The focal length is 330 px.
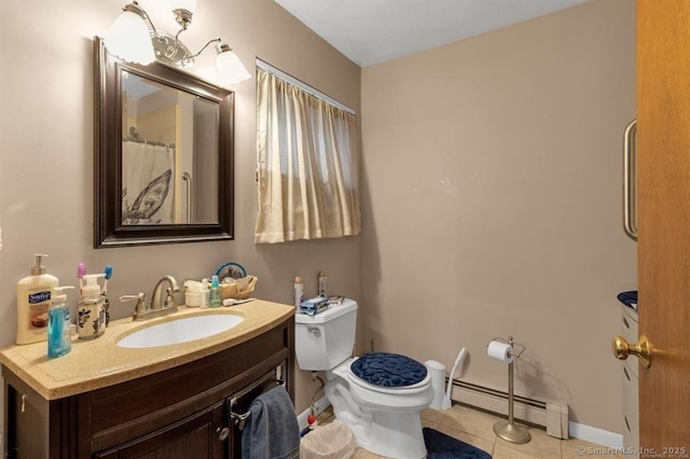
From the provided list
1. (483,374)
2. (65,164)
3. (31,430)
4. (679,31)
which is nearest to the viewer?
(679,31)

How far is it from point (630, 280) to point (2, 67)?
109 inches

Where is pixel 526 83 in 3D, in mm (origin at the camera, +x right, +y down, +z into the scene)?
(1126, -906, 2033)

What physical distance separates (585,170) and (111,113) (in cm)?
232

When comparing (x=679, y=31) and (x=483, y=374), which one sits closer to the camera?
(x=679, y=31)

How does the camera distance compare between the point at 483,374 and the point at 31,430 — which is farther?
the point at 483,374

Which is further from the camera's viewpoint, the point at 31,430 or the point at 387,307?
the point at 387,307

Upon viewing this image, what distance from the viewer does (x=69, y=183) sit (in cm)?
106

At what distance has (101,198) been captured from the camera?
112cm

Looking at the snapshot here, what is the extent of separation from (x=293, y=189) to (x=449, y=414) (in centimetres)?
178

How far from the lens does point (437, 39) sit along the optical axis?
2223mm

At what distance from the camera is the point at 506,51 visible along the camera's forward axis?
2.09 m

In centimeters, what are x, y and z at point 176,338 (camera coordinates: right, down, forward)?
(-62, 40, 121)

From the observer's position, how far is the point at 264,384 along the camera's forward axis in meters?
1.13

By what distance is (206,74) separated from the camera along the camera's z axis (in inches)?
57.7

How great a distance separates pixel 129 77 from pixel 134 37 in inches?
6.1

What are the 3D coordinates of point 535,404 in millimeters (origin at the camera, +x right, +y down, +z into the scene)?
(1167, 1075, 2012)

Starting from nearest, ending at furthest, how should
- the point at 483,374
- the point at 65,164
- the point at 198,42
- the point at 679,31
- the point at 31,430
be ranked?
the point at 679,31 < the point at 31,430 < the point at 65,164 < the point at 198,42 < the point at 483,374

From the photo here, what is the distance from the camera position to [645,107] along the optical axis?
708 mm

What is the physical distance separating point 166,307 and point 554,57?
8.02 ft

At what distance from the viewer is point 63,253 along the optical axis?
1.05 meters

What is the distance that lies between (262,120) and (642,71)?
1.49 meters

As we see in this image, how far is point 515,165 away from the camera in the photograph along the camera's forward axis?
2.07 meters
